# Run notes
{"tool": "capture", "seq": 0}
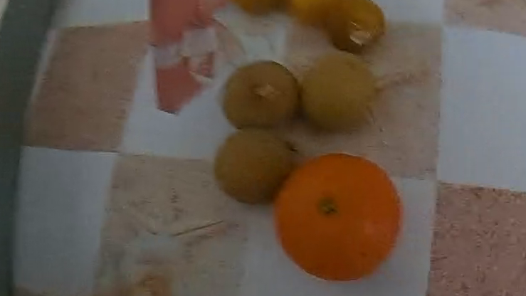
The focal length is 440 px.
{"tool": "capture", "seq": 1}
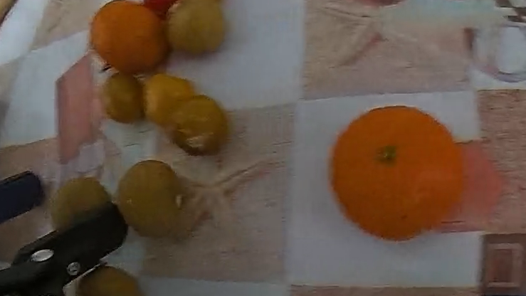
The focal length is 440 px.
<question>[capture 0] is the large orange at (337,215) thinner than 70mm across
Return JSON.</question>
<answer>{"answer": true}</answer>
